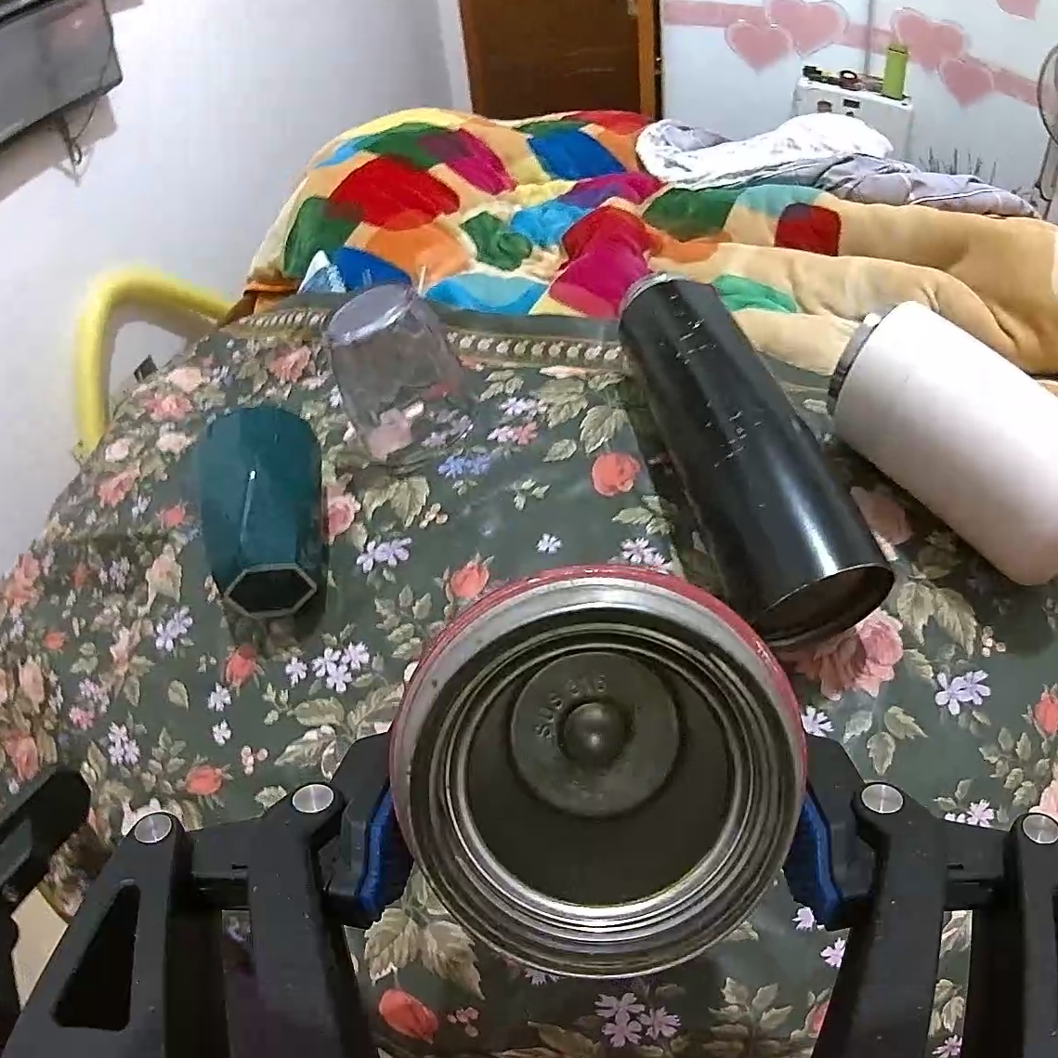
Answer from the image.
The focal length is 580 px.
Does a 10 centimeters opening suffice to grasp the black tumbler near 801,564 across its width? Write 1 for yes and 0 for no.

1

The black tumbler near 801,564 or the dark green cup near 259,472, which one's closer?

the black tumbler

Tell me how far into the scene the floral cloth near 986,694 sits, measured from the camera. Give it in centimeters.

20 centimeters

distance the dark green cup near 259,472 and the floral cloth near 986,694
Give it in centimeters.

34 centimeters

